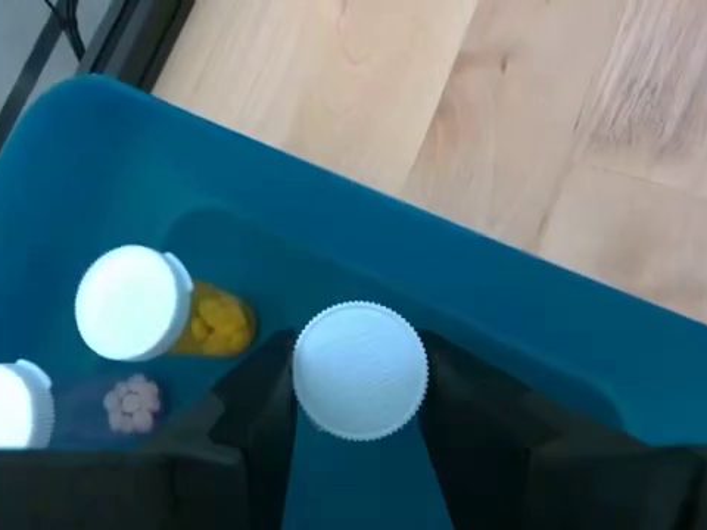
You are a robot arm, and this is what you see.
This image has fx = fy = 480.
Identify whichever of the spot at (639, 127) and the round white cap seen at (357, 370) lies farther from the camera.
The spot at (639, 127)

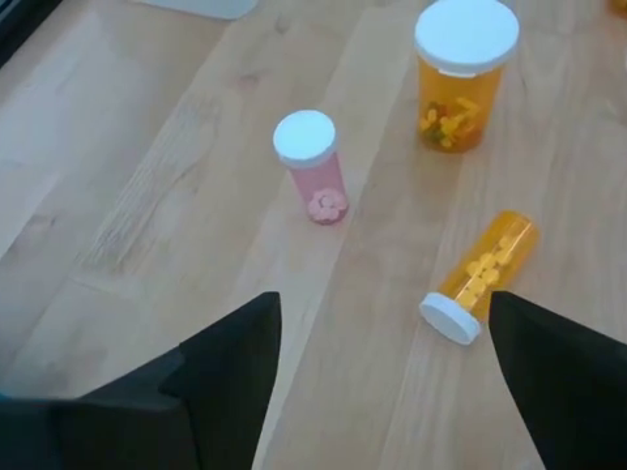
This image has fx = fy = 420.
Identify whichever of the spot at (69, 261) and the spot at (451, 246) lies farther from the camera.
The spot at (69, 261)

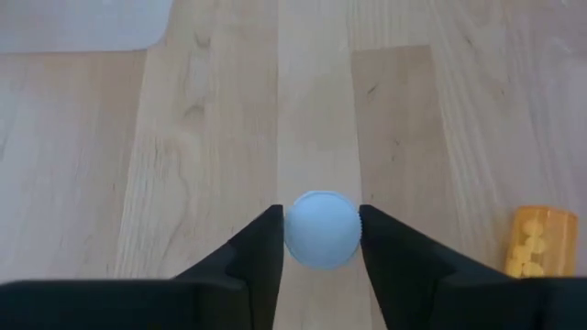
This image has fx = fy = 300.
Identify whichever of the white cap seen at (322, 228) and the spot at (542, 235) lies farther from the camera.
The spot at (542, 235)

